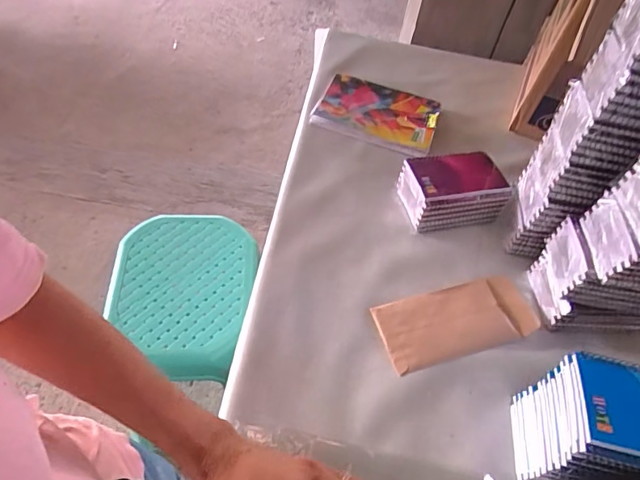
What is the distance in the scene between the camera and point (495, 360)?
0.526m

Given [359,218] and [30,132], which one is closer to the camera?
[359,218]

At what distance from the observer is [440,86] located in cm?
81.5

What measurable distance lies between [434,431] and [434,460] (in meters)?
0.027

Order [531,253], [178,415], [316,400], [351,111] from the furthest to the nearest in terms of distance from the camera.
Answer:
[351,111] → [531,253] → [316,400] → [178,415]

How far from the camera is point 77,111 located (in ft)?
5.749

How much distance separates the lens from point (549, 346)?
0.543m

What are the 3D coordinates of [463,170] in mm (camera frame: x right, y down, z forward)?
(191, -92, 604)

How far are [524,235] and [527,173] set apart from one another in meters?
0.080

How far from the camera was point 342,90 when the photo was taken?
77.5 centimetres

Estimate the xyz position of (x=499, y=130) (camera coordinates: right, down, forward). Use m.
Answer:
(0.296, -0.180, 0.747)

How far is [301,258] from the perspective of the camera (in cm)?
60.2

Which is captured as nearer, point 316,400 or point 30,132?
point 316,400

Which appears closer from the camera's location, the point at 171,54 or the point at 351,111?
the point at 351,111

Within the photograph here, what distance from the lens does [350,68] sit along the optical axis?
0.803 metres

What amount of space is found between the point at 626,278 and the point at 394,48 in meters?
0.570

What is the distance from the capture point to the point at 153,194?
5.125 ft

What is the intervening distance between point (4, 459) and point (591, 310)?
1.832 ft

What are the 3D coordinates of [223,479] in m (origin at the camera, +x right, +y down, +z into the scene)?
(-0.069, 0.170, 0.323)

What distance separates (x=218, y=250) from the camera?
0.869 meters

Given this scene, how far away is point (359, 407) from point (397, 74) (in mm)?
577

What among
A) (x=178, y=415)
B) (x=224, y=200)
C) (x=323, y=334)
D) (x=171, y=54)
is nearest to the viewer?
(x=178, y=415)

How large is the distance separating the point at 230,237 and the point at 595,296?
2.027ft
